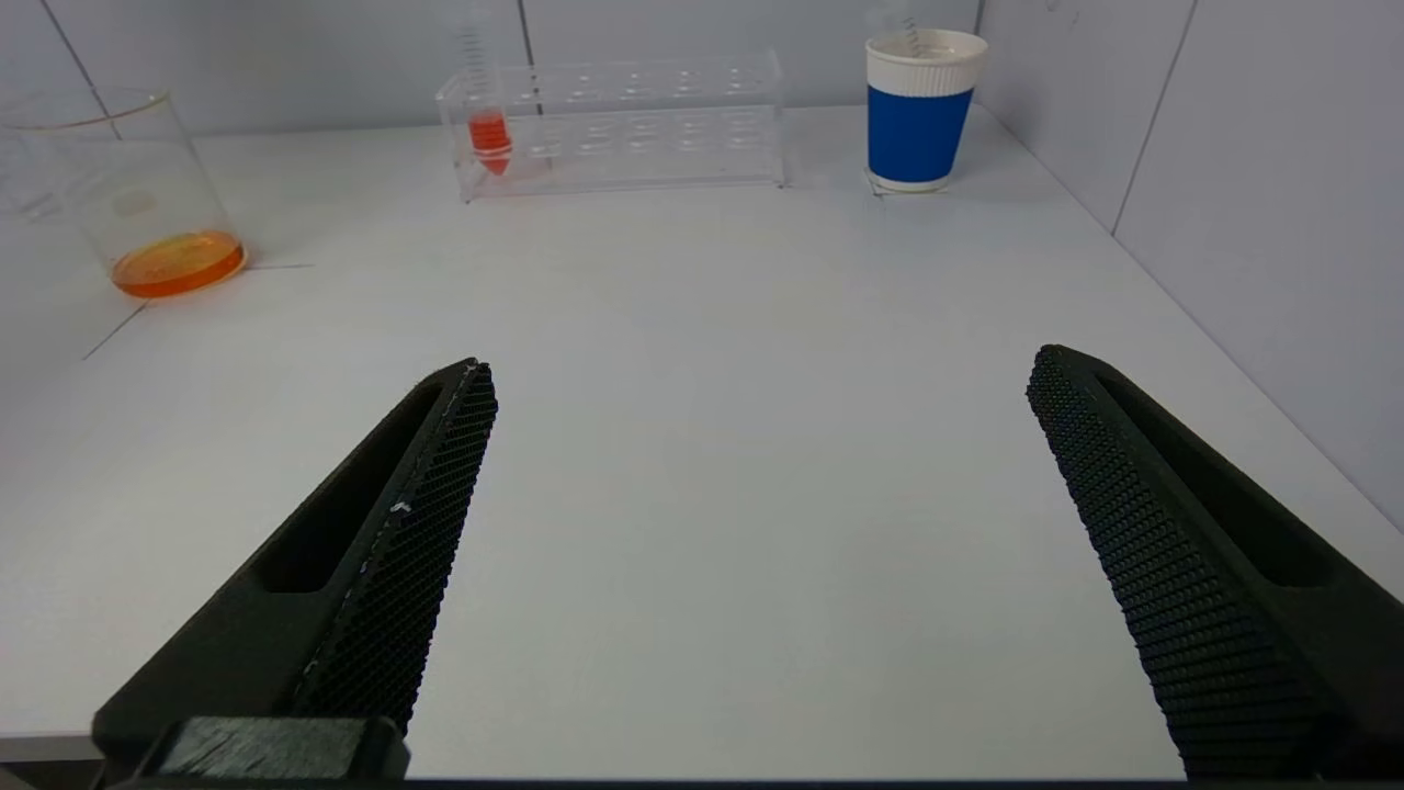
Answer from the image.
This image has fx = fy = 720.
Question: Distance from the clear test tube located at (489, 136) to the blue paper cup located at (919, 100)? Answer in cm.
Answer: Roughly 29.4 centimetres.

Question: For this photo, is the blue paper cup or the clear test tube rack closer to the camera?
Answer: The blue paper cup.

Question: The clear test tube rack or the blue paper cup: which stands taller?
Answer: The blue paper cup.

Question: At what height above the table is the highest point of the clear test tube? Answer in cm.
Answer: Roughly 7.1 centimetres.

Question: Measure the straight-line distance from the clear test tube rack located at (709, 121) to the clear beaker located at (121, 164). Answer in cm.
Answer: Roughly 38.5 centimetres.

